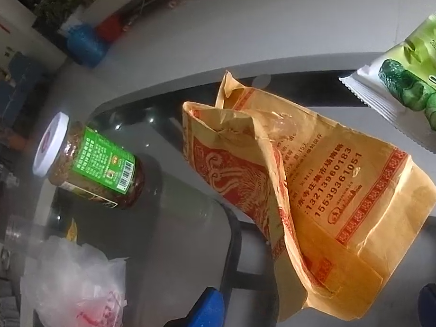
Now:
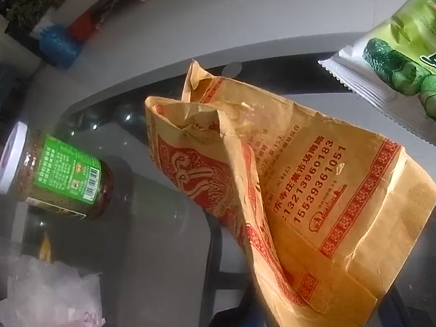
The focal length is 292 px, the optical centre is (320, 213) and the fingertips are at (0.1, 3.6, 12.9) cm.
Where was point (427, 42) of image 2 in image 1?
out of view
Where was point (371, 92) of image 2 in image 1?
[383, 107]
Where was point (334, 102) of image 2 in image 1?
[352, 115]
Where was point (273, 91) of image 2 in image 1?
[299, 102]
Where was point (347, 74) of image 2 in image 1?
[363, 90]
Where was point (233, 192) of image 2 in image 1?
[262, 188]
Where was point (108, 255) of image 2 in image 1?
[133, 243]
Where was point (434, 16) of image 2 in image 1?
out of view
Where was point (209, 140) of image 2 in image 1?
[241, 143]
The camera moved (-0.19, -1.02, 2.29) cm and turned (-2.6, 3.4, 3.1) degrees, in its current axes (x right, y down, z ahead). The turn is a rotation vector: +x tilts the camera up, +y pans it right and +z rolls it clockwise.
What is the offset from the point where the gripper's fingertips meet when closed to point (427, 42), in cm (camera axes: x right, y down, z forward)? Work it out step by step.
Match in image 1: out of view, so can't triangulate
Depth ≈ 15.1 cm
Right of the camera ≈ 6.7 cm
Down from the camera ≈ -10.7 cm
From the fingertips = (right, down, depth) - fingertips = (6.7, -10.7, 15.1) - (0.1, 3.6, 12.9) = (6.6, -14.3, 2.2) cm
Between the fingers? no
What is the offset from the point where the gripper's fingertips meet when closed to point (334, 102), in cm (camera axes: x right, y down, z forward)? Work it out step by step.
Match in image 1: (352, 115)
Lens distortion: small
With the camera's turn undone = (352, 115) rotated by (2.6, -3.4, -3.1) degrees = (329, 99)
Disparity in x = 329 - 334 = -5 px, too small to triangulate
Depth ≈ 22.6 cm
Right of the camera ≈ 1.1 cm
Down from the camera ≈ -9.0 cm
From the fingertips = (right, down, depth) - fingertips = (1.1, -9.0, 22.6) - (0.1, 3.6, 12.9) = (1.0, -12.6, 9.7) cm
Between the fingers? no
